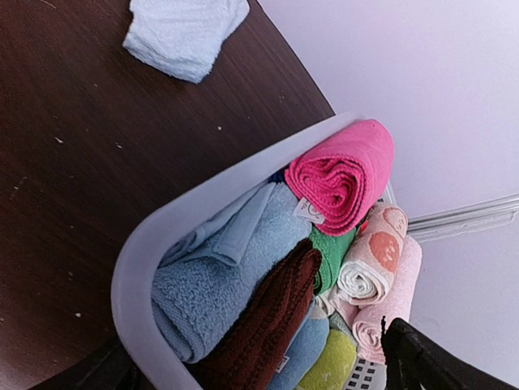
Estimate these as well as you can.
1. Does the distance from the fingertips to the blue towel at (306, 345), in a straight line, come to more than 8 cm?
Yes
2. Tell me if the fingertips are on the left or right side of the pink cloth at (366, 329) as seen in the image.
Left
